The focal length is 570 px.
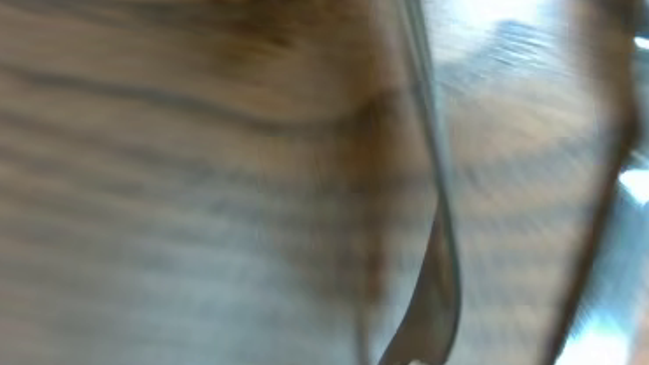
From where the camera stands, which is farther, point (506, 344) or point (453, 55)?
point (506, 344)

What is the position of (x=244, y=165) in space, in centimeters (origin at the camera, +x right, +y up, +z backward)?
(-1.3, 0.2, -9.3)

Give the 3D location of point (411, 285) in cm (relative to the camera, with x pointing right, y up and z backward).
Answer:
(1.6, -1.9, -10.2)

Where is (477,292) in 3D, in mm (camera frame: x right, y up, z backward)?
(28, -20, -102)

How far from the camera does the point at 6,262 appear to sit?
10.3 cm

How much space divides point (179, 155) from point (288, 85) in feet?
0.070

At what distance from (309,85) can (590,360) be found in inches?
3.02

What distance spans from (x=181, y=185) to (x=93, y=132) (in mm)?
15

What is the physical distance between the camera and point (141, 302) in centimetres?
10.6

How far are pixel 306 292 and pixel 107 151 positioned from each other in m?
0.041

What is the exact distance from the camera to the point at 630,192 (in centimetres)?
9.2

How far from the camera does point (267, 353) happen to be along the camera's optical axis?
0.110 m

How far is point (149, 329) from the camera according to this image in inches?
4.27

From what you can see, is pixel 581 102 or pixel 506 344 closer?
pixel 581 102

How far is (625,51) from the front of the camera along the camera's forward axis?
8.2cm

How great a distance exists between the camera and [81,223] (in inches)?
3.91

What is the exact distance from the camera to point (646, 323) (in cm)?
10.3

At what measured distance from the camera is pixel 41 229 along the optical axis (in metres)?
0.100

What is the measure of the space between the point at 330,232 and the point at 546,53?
0.146 ft

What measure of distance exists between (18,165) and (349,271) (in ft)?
0.186
